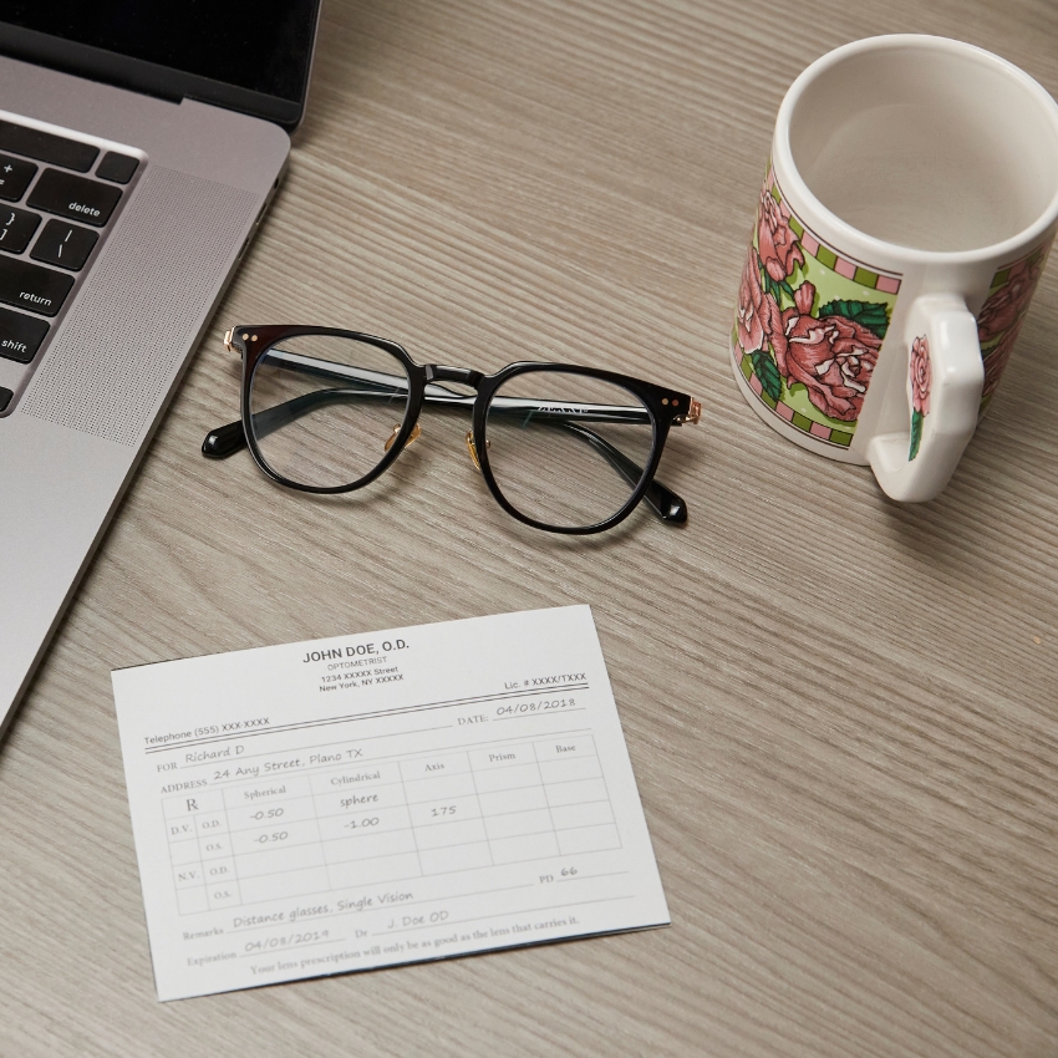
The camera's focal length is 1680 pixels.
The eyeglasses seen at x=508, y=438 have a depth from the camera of 51 centimetres.
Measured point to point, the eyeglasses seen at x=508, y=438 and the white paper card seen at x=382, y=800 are 12 centimetres apart.
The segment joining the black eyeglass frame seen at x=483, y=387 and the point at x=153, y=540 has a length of 11 centimetres.
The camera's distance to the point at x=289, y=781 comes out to 46 centimetres.
